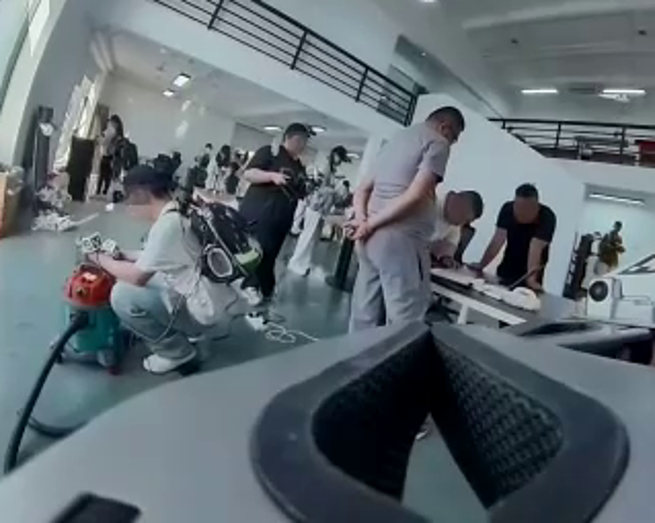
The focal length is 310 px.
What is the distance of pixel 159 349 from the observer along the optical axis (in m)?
1.689

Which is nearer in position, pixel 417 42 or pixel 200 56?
pixel 200 56

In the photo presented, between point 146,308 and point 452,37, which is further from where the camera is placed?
point 452,37

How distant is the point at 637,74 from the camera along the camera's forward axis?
13.023 feet

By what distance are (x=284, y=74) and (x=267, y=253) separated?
3.616 meters

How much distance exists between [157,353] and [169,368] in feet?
0.321

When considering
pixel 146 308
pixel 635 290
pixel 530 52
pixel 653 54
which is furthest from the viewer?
pixel 530 52

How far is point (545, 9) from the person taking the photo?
378.1 cm

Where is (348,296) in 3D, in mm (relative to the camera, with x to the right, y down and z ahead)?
(220, 390, 3574)

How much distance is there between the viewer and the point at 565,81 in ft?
18.452

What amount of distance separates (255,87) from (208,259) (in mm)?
4356

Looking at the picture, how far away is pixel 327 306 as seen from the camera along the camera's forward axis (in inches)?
125.28

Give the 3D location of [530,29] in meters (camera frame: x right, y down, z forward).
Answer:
(4.336, -5.083, 4.564)

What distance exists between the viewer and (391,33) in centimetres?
538.5

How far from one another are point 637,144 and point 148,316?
23.799ft

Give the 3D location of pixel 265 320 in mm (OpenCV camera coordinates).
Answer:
(-494, 478, 2642)

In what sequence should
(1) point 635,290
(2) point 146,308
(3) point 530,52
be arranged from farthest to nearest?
(3) point 530,52 > (2) point 146,308 > (1) point 635,290

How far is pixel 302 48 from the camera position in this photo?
15.512 feet

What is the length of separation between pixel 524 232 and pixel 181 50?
16.390 feet

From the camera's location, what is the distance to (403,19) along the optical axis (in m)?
5.176

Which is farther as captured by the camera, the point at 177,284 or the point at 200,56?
the point at 200,56

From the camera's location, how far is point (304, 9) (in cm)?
442.4

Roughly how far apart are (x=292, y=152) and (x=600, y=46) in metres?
7.255
